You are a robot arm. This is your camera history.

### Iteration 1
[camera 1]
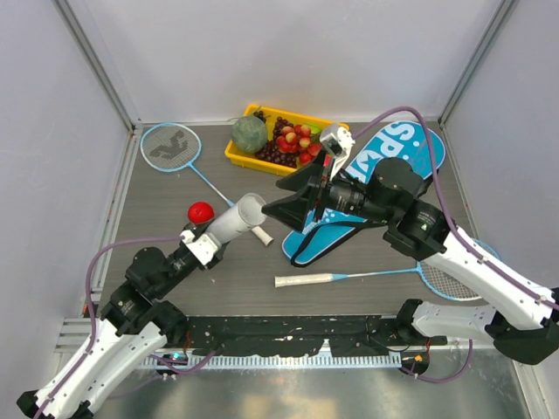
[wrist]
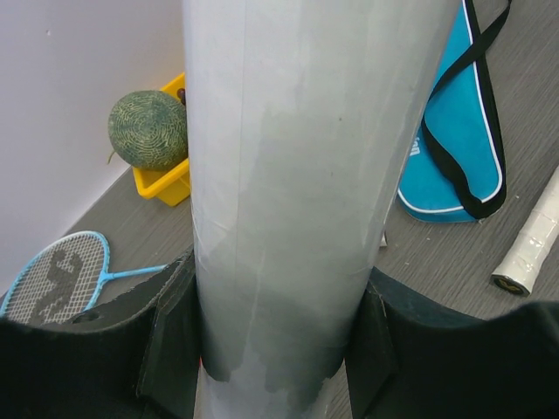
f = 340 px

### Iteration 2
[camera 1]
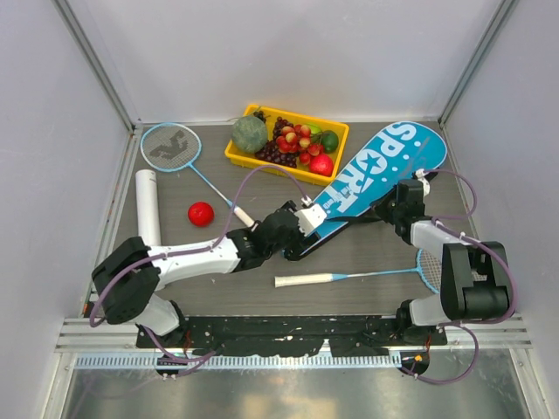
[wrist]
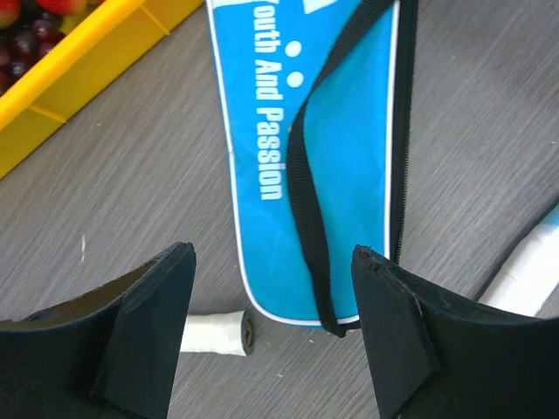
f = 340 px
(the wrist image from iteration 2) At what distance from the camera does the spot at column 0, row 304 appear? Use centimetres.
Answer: 32
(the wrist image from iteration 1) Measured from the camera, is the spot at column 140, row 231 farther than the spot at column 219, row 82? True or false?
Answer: true
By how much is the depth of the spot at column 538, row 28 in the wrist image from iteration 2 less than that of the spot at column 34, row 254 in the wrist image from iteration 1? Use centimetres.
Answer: 42
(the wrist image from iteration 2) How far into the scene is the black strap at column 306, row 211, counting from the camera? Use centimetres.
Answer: 23
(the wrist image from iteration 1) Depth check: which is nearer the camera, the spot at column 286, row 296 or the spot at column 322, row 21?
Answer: spot at column 322, row 21
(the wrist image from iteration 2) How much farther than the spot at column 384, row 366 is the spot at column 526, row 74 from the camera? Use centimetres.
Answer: 12
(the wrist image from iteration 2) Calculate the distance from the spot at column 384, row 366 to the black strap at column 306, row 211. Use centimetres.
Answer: 13
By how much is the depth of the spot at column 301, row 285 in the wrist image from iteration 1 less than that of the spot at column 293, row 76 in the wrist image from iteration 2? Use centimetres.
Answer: 16
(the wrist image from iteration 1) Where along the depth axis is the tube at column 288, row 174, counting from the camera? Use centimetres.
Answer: 7
